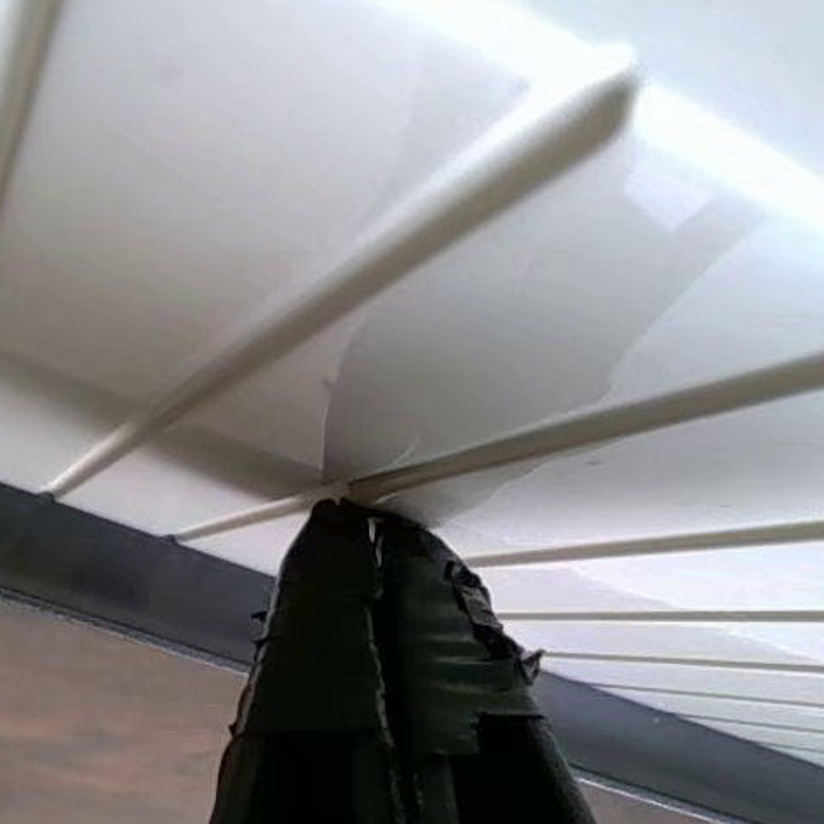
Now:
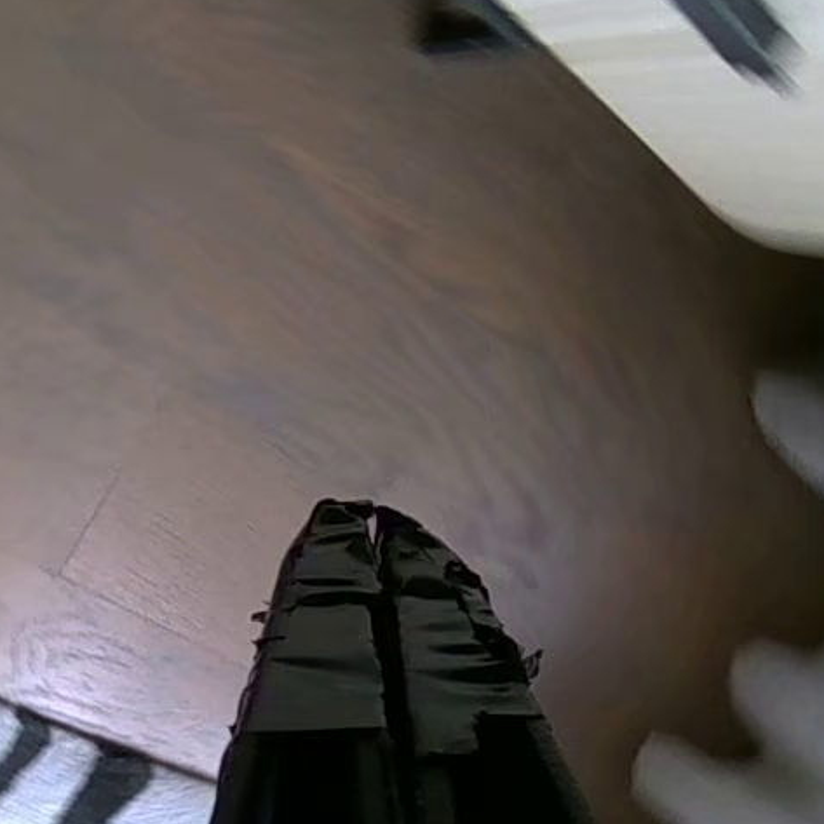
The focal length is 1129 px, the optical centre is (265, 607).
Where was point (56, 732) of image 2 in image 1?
out of view
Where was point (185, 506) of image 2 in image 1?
out of view
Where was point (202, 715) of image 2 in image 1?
out of view
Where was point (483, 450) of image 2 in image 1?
out of view
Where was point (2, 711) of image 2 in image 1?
out of view
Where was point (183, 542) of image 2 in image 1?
out of view
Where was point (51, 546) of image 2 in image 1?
out of view
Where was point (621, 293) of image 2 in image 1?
out of view
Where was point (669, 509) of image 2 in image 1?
out of view
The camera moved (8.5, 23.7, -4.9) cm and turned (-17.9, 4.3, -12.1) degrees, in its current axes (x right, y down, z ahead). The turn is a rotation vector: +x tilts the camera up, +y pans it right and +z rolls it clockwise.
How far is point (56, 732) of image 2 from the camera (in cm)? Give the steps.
In image 1: out of view, so can't triangulate
Depth by eye ≈ 68.4 cm
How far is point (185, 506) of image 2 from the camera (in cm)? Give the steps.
In image 1: out of view, so can't triangulate
Depth by eye ≈ 67.5 cm
